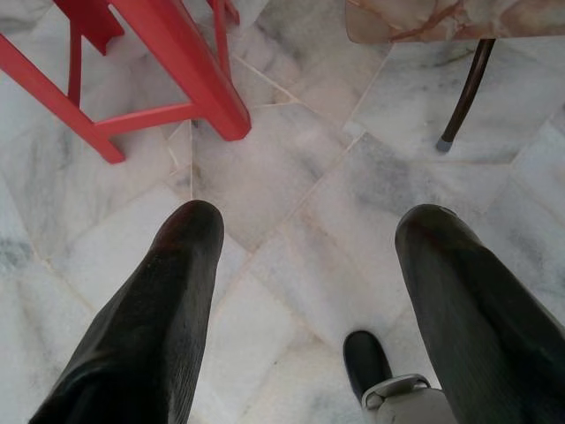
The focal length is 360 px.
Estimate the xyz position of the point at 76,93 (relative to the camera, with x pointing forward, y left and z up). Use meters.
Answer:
(0.719, 0.413, 0.237)

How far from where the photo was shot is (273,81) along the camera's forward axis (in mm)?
780

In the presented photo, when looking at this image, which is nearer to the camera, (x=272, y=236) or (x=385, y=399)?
(x=385, y=399)

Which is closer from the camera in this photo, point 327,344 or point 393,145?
point 327,344

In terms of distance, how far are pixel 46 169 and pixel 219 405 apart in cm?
64.6

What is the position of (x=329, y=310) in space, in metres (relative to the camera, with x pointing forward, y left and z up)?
(0.639, -0.085, -0.177)

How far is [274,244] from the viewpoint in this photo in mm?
686

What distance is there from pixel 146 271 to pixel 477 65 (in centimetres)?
62.0

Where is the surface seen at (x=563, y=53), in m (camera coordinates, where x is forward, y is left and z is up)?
(0.693, -0.551, 0.308)

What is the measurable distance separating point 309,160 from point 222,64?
24.8 cm

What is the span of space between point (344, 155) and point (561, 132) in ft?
1.311

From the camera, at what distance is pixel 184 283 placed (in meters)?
0.067

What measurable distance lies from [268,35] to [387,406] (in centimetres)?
77.3

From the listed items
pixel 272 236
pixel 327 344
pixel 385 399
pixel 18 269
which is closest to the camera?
pixel 385 399

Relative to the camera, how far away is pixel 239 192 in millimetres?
726

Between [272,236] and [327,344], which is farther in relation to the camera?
[272,236]

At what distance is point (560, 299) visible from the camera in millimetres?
591

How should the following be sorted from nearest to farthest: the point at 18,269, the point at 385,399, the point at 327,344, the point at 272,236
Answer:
1. the point at 385,399
2. the point at 327,344
3. the point at 272,236
4. the point at 18,269

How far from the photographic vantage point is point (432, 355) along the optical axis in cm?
8.5

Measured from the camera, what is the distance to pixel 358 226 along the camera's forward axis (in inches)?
26.37

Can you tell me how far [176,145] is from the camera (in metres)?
0.779

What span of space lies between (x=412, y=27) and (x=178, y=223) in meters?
0.470

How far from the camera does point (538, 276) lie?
0.606 m
